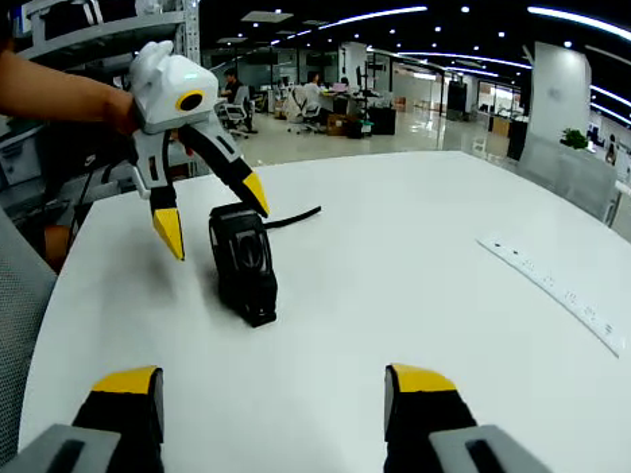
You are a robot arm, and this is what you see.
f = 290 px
**the tape measure at pixel (243, 255) further than 17 centimeters from cam
Reply YES or NO.**
YES

**How far is pixel (480, 272) from the tape measure at pixel (243, 255)?**
28.3 centimeters

**I need to know which of pixel (213, 403) and pixel (285, 69) is farther from the camera.**
pixel (285, 69)

